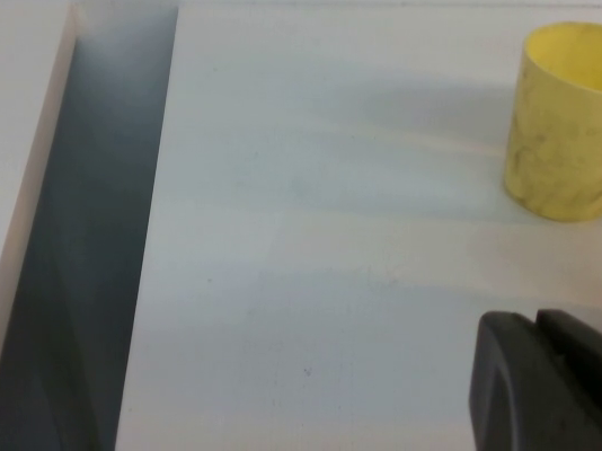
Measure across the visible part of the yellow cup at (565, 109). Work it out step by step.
Actual span ≈ 10.5 cm
Endpoints: (565, 23), (565, 221)
Span in the image = 221 − 23 = 198 px
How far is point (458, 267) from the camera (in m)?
0.341
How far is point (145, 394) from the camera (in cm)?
28.3
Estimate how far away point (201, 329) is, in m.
0.309
